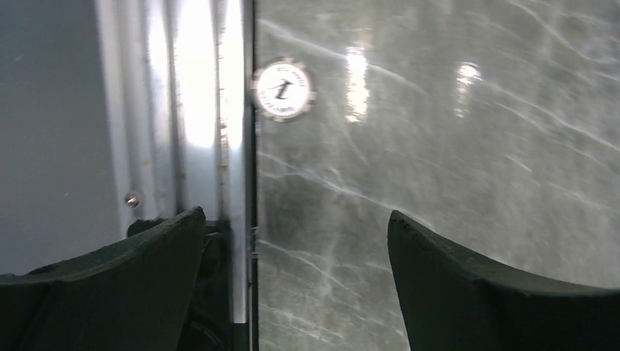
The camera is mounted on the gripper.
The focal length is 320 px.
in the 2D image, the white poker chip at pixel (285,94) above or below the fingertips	above
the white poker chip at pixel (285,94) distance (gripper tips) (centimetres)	8.8
